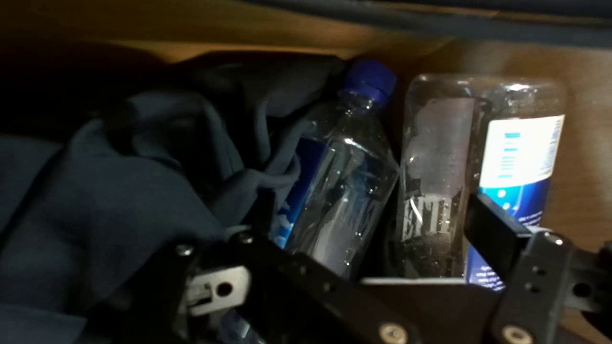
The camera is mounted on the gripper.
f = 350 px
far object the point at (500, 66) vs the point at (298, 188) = the point at (500, 66)
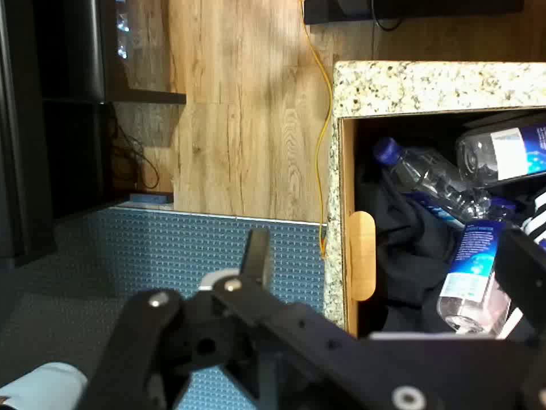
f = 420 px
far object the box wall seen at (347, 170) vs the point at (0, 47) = the point at (0, 47)
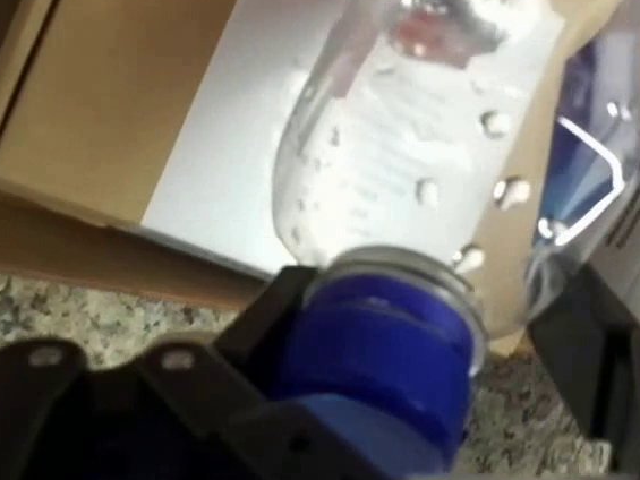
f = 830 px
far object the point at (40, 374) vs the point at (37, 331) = the point at (37, 331)
